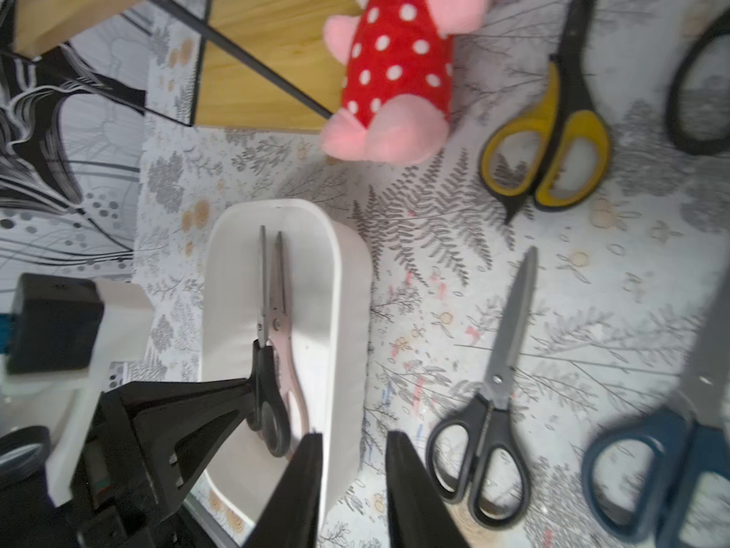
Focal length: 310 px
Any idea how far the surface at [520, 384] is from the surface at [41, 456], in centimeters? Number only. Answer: 25.7
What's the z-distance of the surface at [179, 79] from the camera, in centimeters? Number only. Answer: 45.7
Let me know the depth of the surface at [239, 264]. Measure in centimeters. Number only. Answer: 31.5
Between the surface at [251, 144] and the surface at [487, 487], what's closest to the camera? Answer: surface at [487, 487]
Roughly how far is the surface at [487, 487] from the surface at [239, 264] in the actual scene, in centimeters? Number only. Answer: 27.9
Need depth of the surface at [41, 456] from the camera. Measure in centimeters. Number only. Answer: 13.2
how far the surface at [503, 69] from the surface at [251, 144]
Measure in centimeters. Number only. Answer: 27.5
